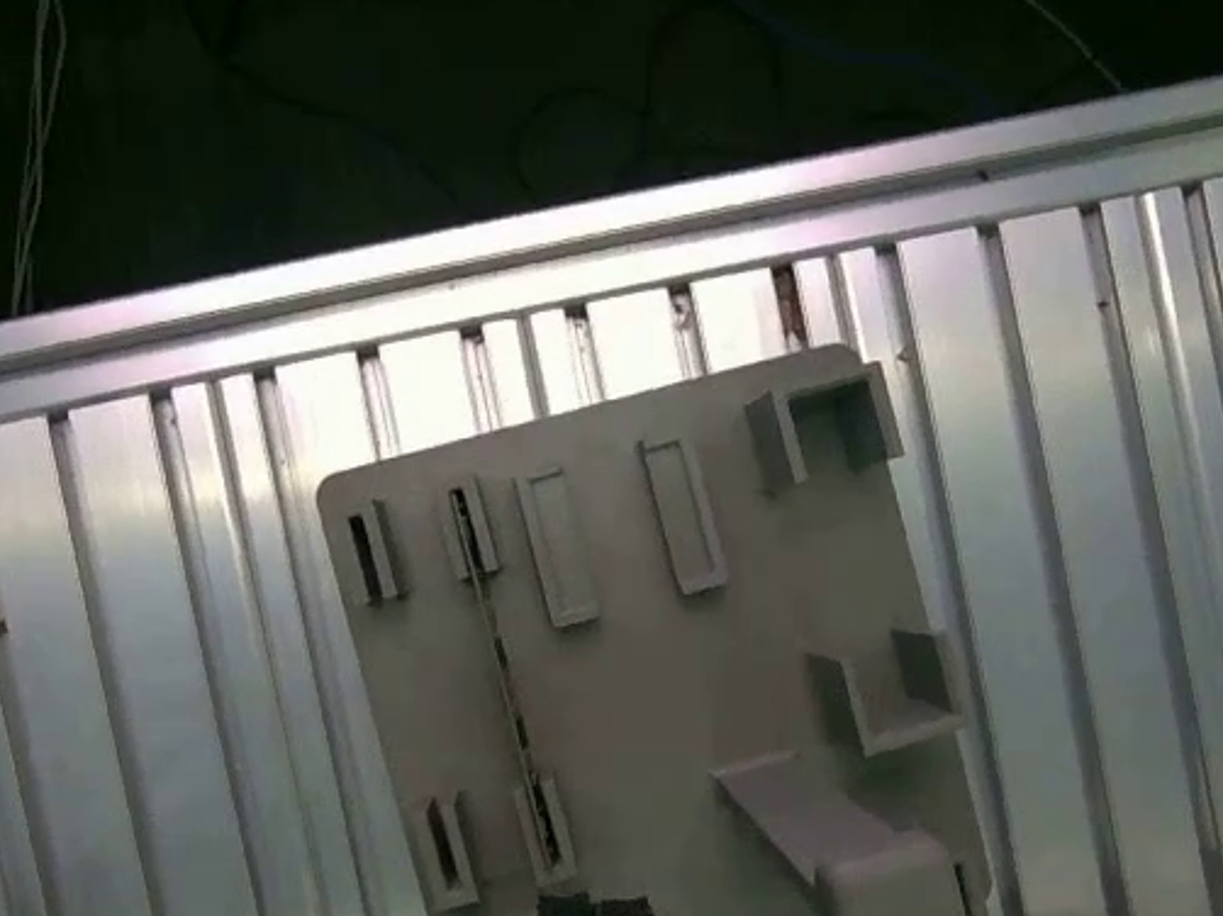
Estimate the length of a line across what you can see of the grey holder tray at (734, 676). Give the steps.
Physical size ≈ 20.0 cm
Opposite edges: (393, 783), (945, 640)
Size in pixels = √((945 - 393)² + (783 - 640)²) = 570 px
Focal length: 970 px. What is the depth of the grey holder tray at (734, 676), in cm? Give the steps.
Depth = focal length · physical size / size in pixels = 970 · 20.0 / 570 = 34.0 cm
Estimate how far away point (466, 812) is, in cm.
35.5
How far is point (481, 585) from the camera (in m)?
0.342
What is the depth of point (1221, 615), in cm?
36.3
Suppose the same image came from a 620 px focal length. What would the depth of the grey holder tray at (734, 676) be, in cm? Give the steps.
Depth = focal length · physical size / size in pixels = 620 · 20.0 / 570 = 21.8 cm
